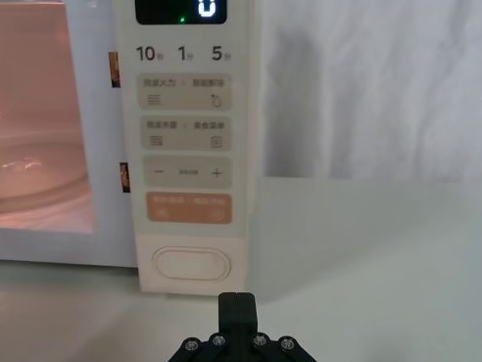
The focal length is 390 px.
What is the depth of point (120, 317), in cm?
29.0
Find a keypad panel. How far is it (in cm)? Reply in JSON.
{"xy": [190, 264], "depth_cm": 28.4}
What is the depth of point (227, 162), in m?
0.251
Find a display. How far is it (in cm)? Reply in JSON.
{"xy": [180, 3], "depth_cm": 21.7}
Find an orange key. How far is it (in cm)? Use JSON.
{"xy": [190, 207], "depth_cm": 26.6}
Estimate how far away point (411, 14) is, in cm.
52.8
